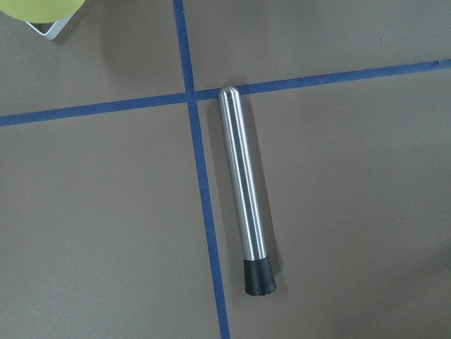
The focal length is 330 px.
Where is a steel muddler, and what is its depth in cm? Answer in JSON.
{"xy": [244, 198], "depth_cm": 33.2}
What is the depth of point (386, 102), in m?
0.35
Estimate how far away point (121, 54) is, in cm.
33.1
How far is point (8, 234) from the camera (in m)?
0.33
